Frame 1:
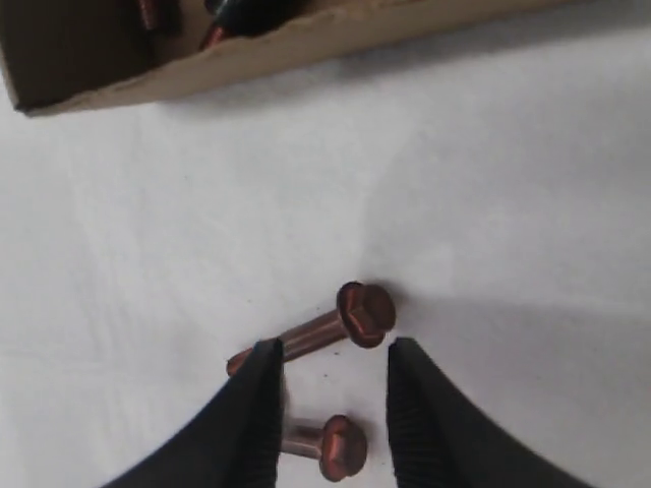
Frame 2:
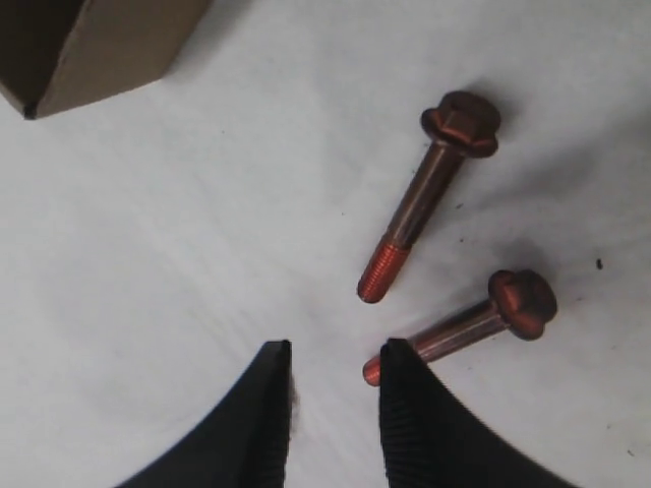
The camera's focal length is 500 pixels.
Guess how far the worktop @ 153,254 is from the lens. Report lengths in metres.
0.204 metres

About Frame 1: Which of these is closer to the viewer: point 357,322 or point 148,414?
point 357,322

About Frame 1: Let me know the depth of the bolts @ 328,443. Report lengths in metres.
0.162 metres

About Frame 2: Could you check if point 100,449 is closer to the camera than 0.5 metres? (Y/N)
Y

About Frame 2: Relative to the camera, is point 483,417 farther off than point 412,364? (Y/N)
Y

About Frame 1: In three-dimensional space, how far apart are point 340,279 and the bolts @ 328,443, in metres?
0.053 metres

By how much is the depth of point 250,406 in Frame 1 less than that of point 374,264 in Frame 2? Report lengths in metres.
0.071 metres

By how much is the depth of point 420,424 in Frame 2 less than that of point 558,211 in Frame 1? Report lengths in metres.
0.049 metres

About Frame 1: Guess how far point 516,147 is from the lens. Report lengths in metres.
0.127 metres

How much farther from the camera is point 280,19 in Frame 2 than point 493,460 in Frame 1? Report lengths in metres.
0.071 metres

